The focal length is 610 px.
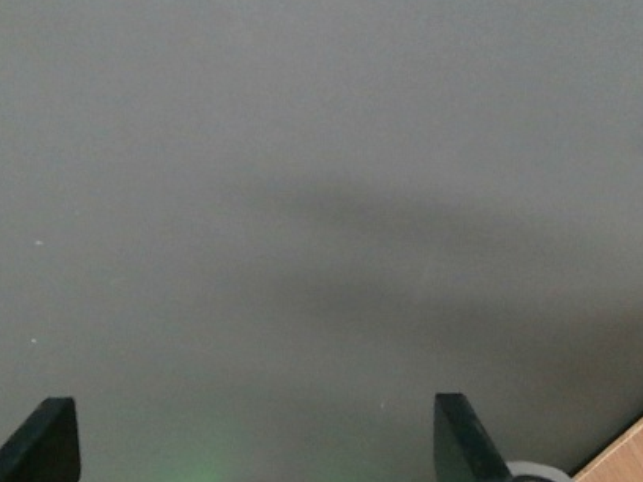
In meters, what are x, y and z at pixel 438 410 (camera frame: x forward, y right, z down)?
(0.145, 0.027, 0.039)

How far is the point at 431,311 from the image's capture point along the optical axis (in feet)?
2.04

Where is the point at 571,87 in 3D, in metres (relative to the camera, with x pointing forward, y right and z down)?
(0.543, 0.221, -0.137)

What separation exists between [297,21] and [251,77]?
0.210ft

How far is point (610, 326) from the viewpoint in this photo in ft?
2.06

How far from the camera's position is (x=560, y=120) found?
554mm

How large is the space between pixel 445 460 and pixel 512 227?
481 mm

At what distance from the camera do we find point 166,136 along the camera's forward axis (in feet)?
1.83

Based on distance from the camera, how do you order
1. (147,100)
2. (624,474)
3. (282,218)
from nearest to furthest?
(147,100)
(282,218)
(624,474)

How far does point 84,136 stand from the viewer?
557 mm

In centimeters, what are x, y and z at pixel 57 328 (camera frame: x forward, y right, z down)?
(63.1, -27.5, 9.1)

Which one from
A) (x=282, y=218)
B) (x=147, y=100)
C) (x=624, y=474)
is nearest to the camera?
(x=147, y=100)

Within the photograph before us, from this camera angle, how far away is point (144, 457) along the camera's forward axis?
2.265ft

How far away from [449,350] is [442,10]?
334mm

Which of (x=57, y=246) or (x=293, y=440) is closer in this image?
(x=57, y=246)

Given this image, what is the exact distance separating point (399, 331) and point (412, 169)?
0.558 ft

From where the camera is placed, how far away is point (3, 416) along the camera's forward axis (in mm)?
670

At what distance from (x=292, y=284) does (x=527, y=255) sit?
0.23 metres

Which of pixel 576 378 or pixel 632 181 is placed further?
pixel 576 378

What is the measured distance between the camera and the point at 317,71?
1.761ft

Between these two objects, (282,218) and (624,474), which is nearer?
(282,218)

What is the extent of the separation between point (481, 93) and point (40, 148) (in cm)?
41.1

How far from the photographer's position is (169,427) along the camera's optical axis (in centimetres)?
67.5
